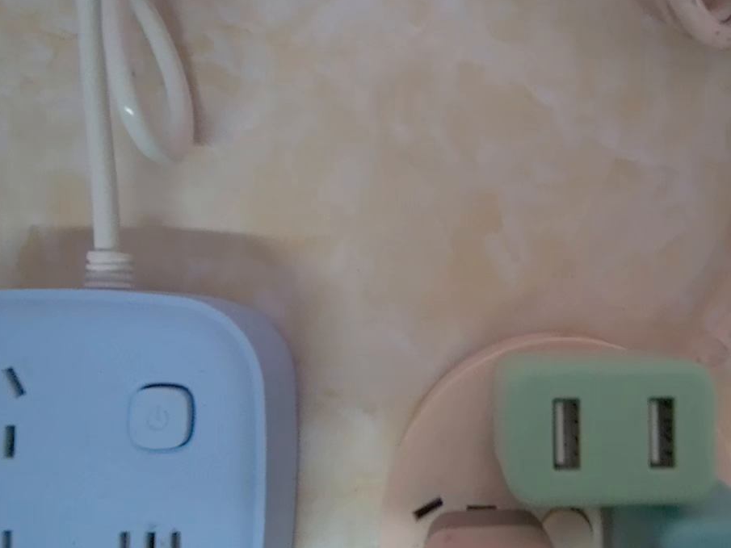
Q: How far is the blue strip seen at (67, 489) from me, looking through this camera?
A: 15.7 centimeters
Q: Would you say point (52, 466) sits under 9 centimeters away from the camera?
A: No
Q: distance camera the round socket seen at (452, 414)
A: 14.1 centimeters
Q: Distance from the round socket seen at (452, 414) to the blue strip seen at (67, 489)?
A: 10.0 centimeters
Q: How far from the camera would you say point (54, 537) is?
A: 15.7 centimeters
